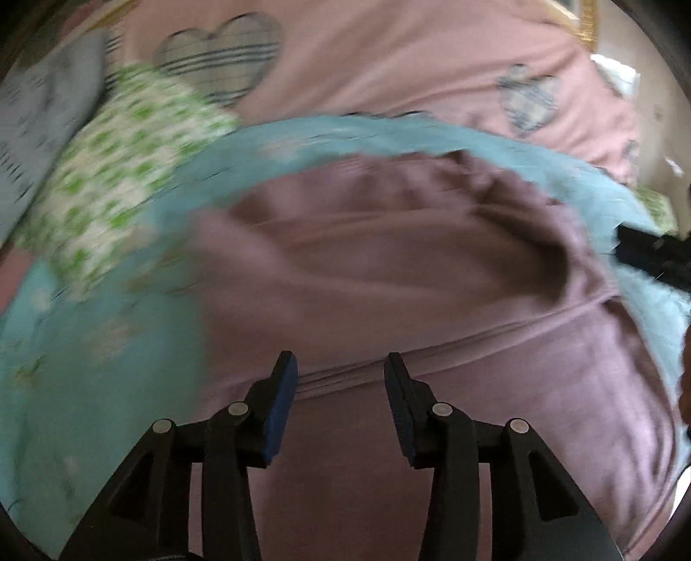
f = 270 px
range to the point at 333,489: 11 cm
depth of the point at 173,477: 5 cm
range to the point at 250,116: 35 cm
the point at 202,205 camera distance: 25 cm
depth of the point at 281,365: 10 cm
